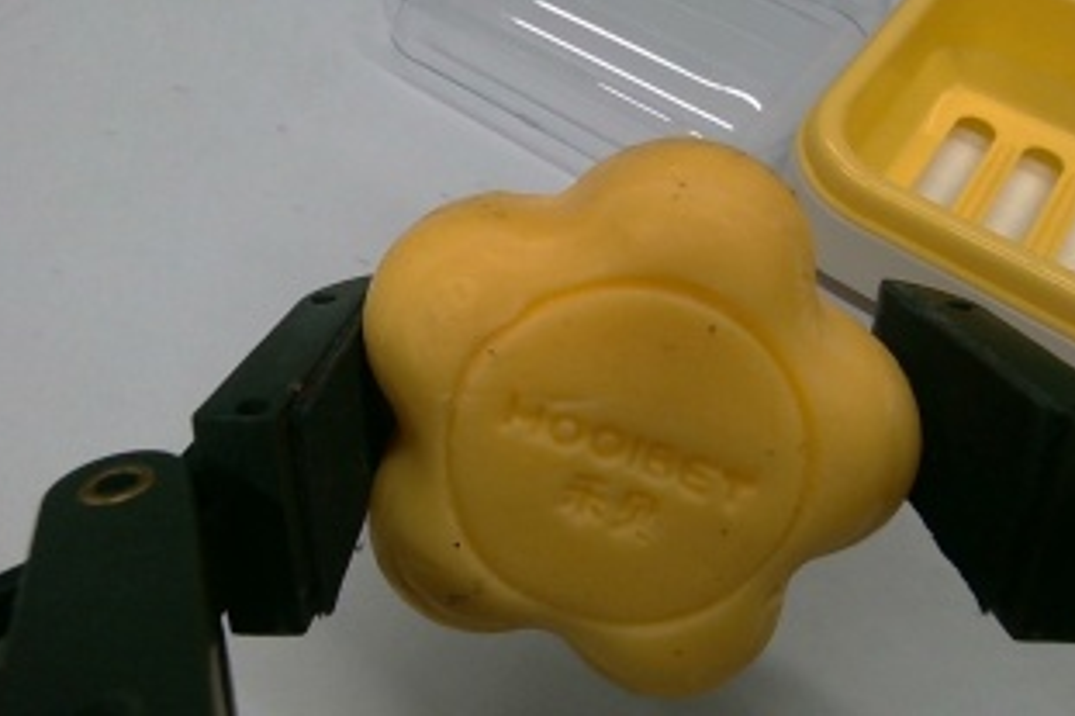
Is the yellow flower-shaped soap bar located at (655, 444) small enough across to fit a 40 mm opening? No
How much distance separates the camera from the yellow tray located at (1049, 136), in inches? 7
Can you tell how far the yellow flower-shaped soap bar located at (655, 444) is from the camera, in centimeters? 7
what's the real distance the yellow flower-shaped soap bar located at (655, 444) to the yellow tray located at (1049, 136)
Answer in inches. 7
